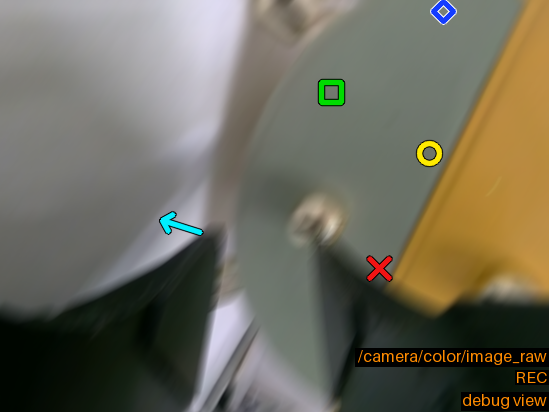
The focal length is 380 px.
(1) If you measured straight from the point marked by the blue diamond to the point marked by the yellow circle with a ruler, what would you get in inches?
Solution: 1.8 in
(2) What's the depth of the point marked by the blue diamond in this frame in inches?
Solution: 4.7 in
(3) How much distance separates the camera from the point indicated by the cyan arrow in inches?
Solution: 6.0 in
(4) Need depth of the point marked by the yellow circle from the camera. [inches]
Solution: 5.3 in
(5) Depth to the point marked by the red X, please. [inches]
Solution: 6.0 in
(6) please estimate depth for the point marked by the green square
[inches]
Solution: 5.4 in
